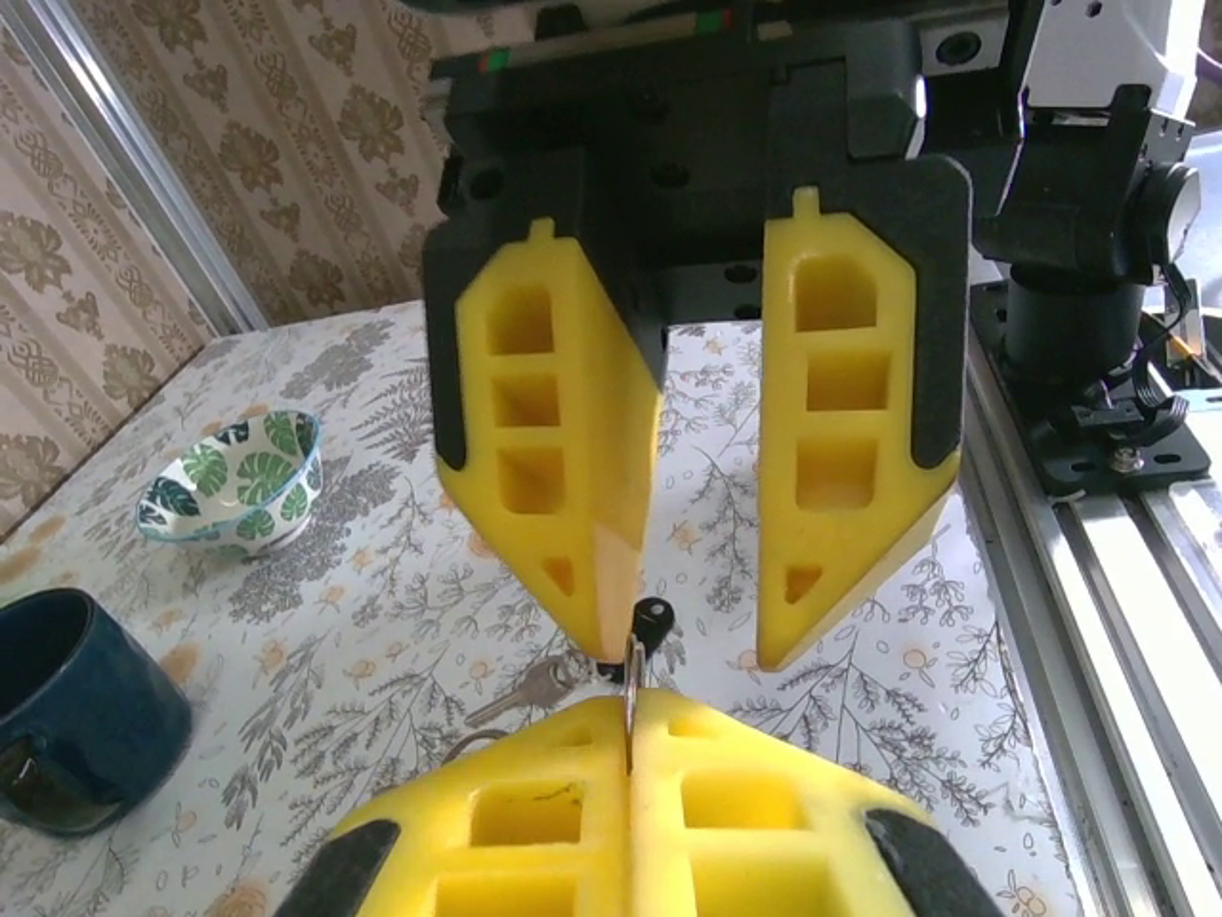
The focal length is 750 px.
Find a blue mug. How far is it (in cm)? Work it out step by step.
Location: (96, 725)
Opposite edges: (95, 600), (95, 830)
Size in pixels = 830 - 600 = 230 px
Real size ≈ 9.8 cm
Distance = focal length × real size / size in pixels = 750 × 9.8 / 230 = 32.0 cm
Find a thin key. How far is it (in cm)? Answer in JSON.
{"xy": [545, 686], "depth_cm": 34.9}
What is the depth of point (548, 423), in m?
0.119
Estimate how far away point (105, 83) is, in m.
0.700
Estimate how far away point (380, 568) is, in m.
0.446
